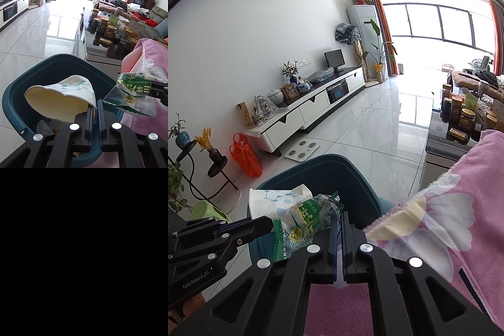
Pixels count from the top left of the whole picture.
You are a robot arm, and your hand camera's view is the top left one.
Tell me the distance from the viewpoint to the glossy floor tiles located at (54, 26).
about 1.772m
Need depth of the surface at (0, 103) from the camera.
about 0.745m
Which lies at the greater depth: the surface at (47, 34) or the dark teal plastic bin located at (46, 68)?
the surface at (47, 34)
